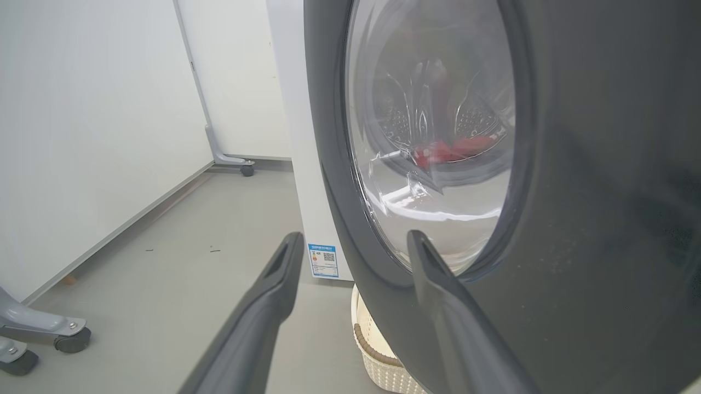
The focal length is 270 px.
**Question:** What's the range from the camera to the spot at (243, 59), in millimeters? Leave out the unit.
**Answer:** 888

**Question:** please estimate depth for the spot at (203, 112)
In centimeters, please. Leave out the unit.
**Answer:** 101.4

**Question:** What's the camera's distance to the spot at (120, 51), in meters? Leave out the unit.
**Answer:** 0.690

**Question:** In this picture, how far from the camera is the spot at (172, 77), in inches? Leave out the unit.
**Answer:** 33.9

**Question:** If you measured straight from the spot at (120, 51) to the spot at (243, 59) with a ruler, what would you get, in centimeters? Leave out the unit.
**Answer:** 34.0

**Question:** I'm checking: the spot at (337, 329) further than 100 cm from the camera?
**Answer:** No

